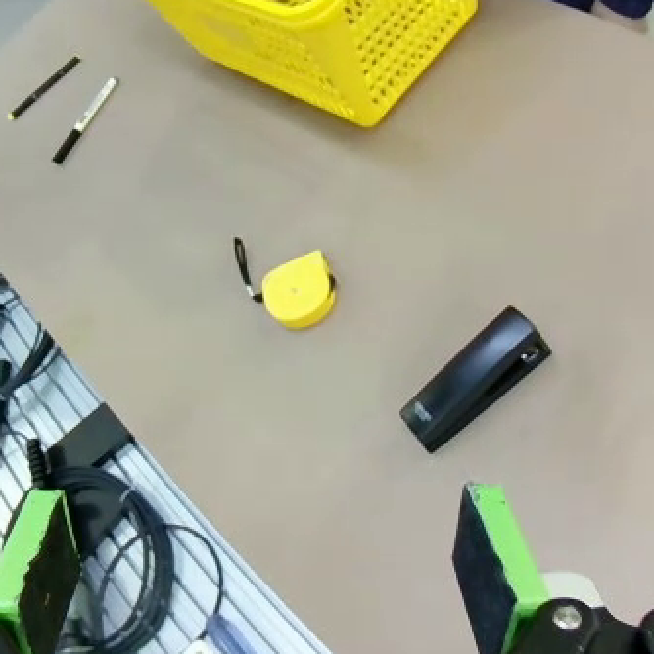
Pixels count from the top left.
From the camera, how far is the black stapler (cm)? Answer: 46.5
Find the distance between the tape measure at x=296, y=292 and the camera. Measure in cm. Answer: 59.2
